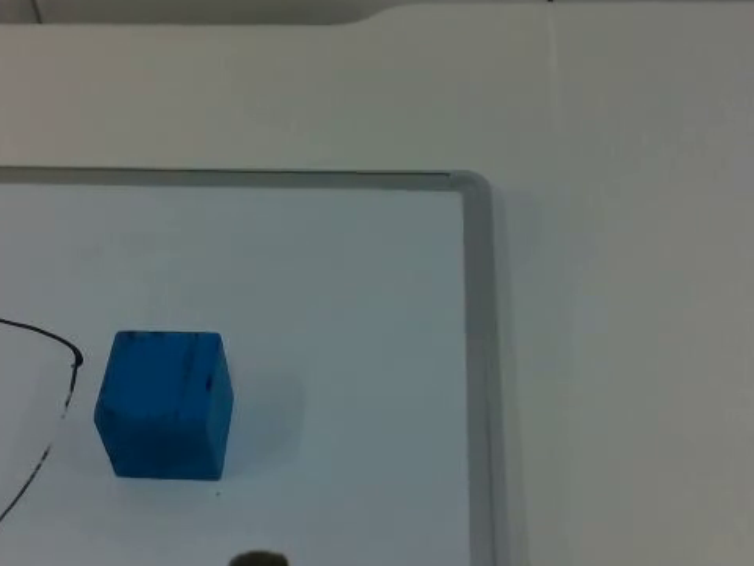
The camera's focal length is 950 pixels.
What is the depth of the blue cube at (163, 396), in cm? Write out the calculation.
True span ≈ 6.8 cm
Edges: (162, 478), (165, 331)
Span in the image = √((165 - 162)² + (478 - 331)²) = 147 px
Depth = focal length × true span / span in the image = 950 × 6.8 / 147 = 43.9 cm
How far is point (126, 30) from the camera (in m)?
0.709
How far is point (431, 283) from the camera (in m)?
0.523
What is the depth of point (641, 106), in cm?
61.8
